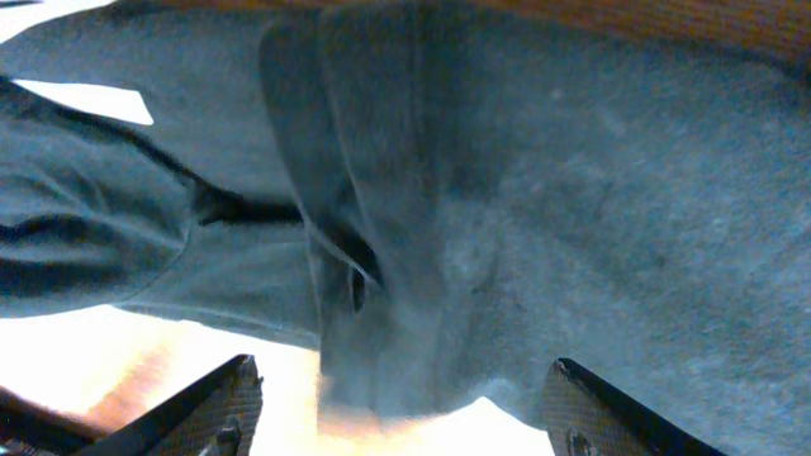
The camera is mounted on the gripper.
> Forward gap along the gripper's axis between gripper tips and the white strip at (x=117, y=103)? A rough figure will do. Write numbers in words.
Nine centimetres.
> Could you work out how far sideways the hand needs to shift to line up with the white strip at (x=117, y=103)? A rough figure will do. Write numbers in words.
Left: eleven centimetres.
